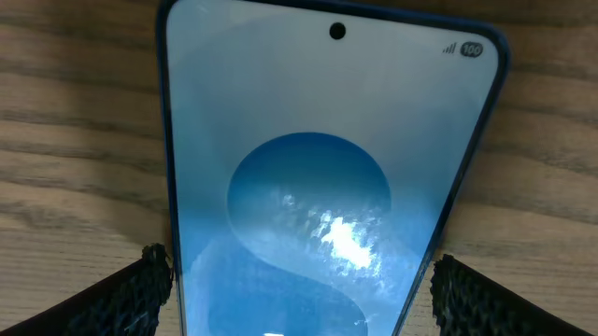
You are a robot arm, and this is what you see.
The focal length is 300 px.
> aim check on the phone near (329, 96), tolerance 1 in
No
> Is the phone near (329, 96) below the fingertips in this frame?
No
